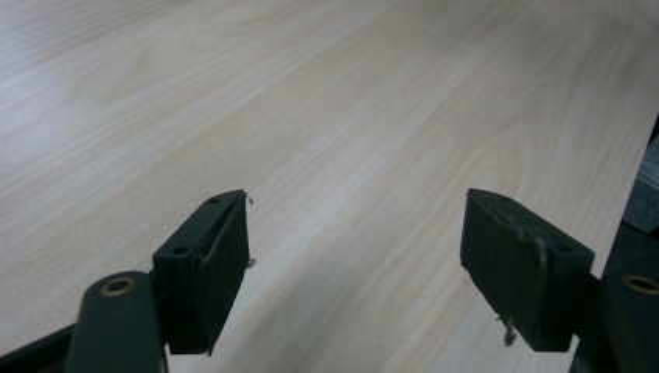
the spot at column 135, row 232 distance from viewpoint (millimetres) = 139
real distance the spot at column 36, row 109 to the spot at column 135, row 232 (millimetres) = 92
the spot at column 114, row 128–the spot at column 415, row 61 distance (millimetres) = 183
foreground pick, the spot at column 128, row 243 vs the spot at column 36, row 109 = spot at column 128, row 243
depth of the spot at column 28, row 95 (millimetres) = 172
